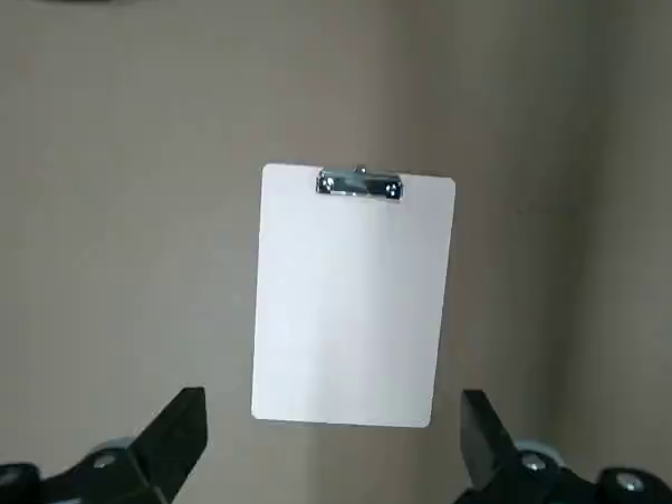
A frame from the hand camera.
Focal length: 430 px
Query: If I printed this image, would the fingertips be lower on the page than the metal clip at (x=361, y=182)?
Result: Yes.
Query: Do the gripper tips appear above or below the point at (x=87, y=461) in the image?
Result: In the image, the gripper tips are above the point at (x=87, y=461).
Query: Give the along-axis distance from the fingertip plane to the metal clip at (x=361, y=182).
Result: That'd be 35.0 cm.
